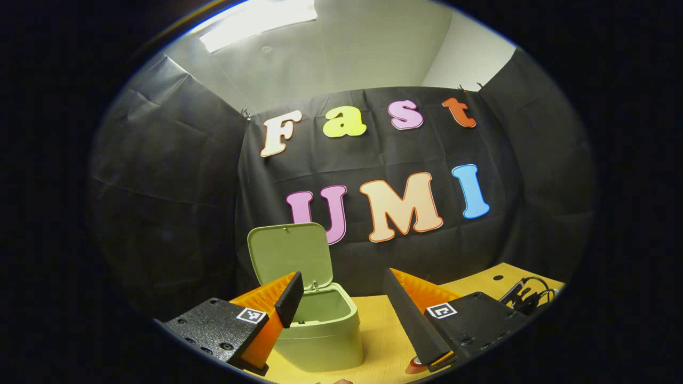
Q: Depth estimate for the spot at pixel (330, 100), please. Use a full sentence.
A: From the lens, the spot at pixel (330, 100) is about 87.0 centimetres away.
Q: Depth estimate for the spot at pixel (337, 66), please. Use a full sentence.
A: From the lens, the spot at pixel (337, 66) is about 145.4 centimetres away.
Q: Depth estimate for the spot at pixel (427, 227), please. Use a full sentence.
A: From the lens, the spot at pixel (427, 227) is about 64.3 centimetres away.
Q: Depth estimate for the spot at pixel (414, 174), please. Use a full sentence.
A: From the lens, the spot at pixel (414, 174) is about 69.2 centimetres away.
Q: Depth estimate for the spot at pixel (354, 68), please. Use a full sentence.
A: From the lens, the spot at pixel (354, 68) is about 147.4 centimetres away.
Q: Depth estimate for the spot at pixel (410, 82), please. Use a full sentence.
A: From the lens, the spot at pixel (410, 82) is about 164.5 centimetres away.
